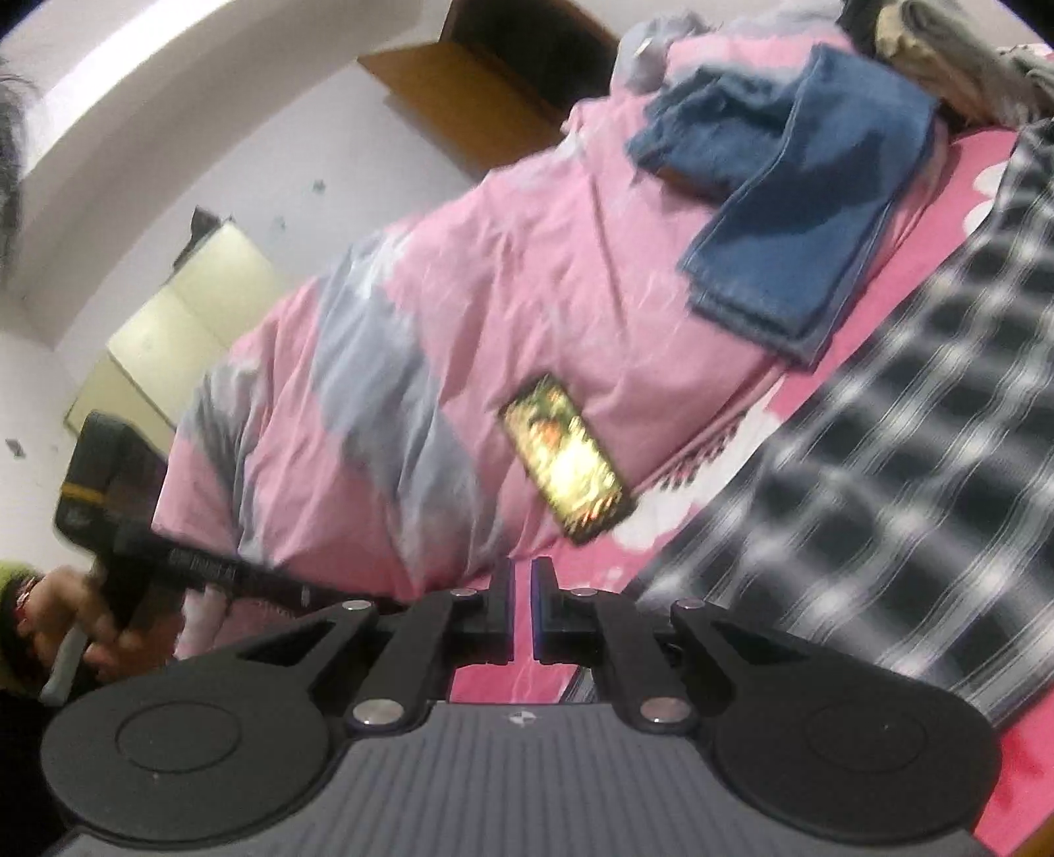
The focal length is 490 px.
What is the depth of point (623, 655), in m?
0.069
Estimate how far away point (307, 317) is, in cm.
58.8
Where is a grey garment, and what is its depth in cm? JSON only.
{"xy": [638, 72], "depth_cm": 55.6}
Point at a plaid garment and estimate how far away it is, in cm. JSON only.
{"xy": [887, 528], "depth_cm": 19.9}
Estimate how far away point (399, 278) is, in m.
0.537
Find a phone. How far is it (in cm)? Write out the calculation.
Pixel: (580, 483)
Opposite edges: (531, 478), (596, 439)
Size in the image = √((596 − 531)² + (478 − 439)²) = 76 px
Actual size ≈ 7.5 cm
Distance from the camera = focal length × actual size ÷ size in the image = 490 × 7.5 ÷ 76 = 48.4 cm
